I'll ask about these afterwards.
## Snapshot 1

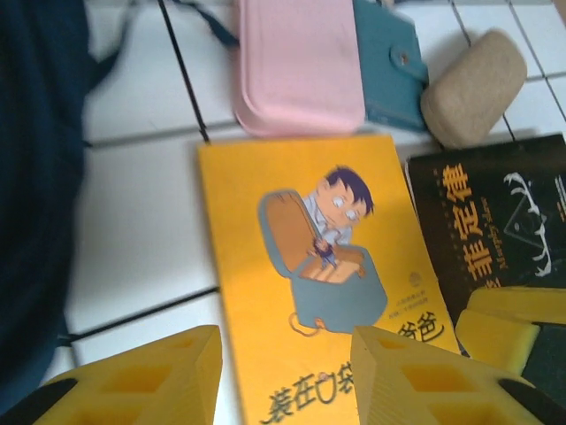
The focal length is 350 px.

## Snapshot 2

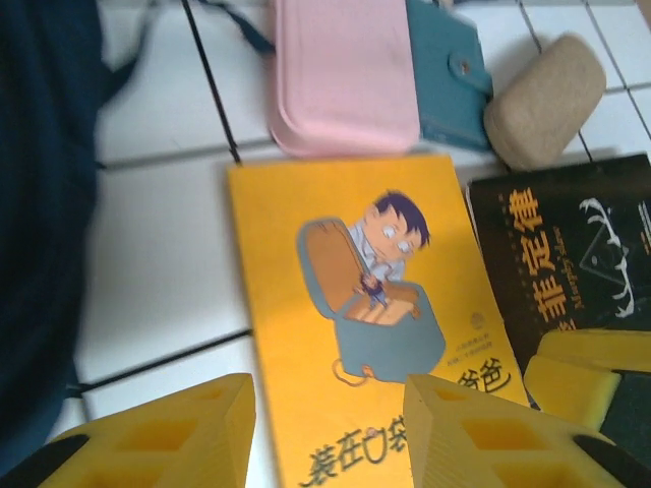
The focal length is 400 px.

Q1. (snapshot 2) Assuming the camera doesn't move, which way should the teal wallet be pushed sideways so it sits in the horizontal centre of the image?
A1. left

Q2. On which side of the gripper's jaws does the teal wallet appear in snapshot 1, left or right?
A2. right

